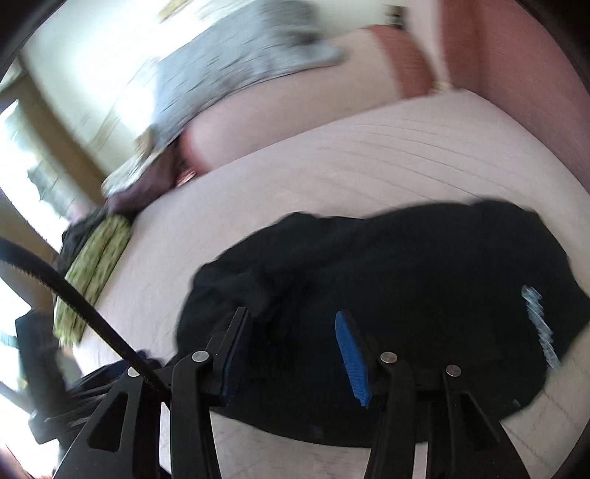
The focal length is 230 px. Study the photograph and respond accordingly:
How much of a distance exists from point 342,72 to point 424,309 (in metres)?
0.54

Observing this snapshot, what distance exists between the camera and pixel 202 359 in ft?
0.23

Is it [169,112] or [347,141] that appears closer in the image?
[347,141]

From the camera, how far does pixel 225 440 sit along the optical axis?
156 millimetres

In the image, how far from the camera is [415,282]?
153 millimetres

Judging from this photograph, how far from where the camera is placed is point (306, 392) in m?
0.14

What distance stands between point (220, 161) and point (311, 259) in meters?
0.59

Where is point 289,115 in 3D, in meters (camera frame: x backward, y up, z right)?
(-0.511, 0.359, -0.007)

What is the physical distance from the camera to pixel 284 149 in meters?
0.50

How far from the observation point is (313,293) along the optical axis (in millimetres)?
195

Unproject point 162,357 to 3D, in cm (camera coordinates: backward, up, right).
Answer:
(-26.1, -14.8, -18.5)

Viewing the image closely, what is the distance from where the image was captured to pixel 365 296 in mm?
169

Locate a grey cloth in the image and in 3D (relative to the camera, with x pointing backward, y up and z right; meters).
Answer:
(240, 62), at (-0.406, 0.480, -0.130)

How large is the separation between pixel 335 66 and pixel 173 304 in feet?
1.98

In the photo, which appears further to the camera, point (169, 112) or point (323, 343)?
point (169, 112)

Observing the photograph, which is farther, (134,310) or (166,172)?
(166,172)

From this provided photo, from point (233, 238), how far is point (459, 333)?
1.066ft

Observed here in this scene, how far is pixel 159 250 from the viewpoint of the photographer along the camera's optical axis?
496mm
